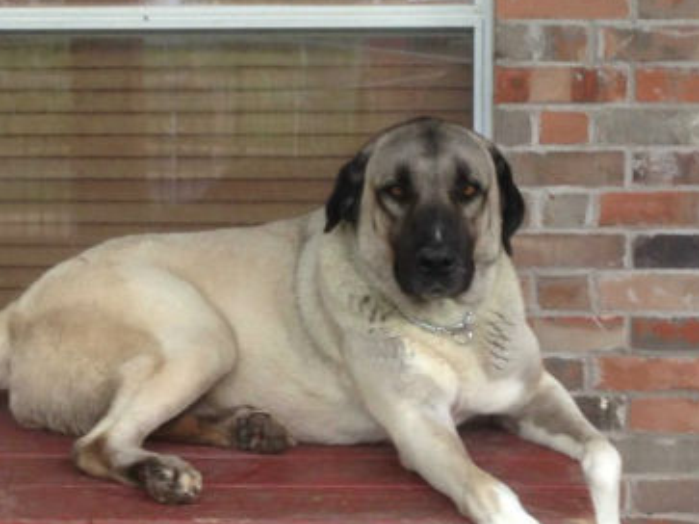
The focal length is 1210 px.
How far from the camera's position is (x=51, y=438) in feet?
9.04

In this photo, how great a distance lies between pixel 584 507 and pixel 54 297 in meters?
1.34

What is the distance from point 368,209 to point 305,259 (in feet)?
0.91

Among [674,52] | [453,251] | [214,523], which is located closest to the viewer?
[214,523]

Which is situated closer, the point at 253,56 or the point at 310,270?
the point at 310,270

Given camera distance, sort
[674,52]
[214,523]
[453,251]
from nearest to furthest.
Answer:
[214,523], [453,251], [674,52]

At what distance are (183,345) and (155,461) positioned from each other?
0.40 m

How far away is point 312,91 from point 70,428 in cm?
127

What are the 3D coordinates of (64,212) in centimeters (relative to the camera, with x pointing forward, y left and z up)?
(357, 84, 15)

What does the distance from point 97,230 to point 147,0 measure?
2.25 feet

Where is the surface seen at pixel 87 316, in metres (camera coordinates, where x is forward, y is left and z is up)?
(2.74, 0.59, -0.12)

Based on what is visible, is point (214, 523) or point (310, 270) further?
point (310, 270)

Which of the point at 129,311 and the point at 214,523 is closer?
the point at 214,523

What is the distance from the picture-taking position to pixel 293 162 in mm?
3526

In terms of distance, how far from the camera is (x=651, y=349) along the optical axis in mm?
3223

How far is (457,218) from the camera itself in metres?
2.56

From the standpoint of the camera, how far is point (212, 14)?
11.4ft

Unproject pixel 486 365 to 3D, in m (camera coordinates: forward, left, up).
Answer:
(2.63, -0.30, -0.22)

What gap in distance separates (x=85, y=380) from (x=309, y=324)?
523mm

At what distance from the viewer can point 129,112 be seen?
3.55 metres

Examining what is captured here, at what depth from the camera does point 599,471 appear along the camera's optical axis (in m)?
2.44

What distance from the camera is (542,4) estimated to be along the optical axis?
10.4 ft

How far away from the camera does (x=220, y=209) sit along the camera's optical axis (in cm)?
356
